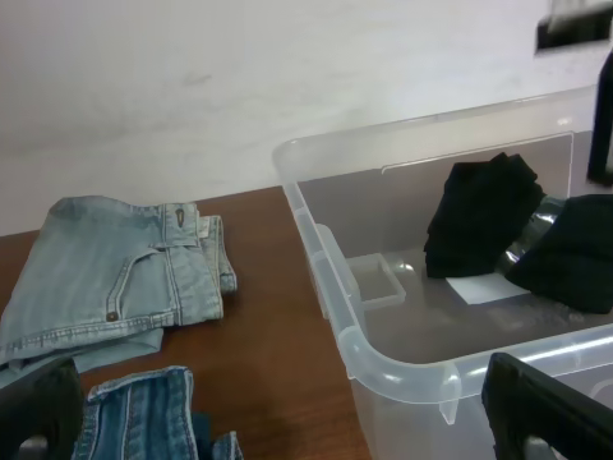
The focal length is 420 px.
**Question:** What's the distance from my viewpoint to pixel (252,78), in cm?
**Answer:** Approximately 56 centimeters.

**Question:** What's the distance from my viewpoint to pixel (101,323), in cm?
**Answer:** Approximately 33 centimeters.

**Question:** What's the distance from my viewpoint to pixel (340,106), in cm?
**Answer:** Approximately 60 centimeters.

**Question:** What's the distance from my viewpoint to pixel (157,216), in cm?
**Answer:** Approximately 49 centimeters.

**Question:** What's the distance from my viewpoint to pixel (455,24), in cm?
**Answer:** Approximately 58 centimeters.

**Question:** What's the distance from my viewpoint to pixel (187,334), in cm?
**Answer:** Approximately 37 centimeters.

